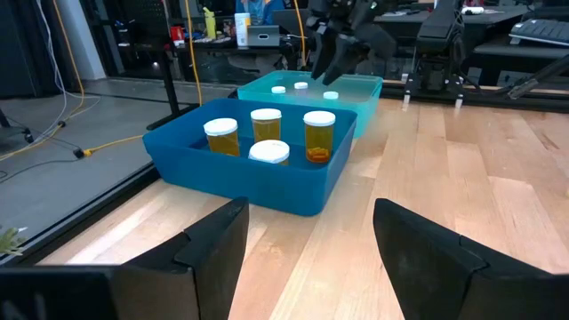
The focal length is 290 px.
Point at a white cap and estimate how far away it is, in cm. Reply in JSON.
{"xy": [220, 127], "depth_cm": 39.0}
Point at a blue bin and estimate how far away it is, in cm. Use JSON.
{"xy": [289, 188], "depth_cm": 31.0}
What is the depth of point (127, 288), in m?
0.040
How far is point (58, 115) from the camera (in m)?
3.001
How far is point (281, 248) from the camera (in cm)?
29.0
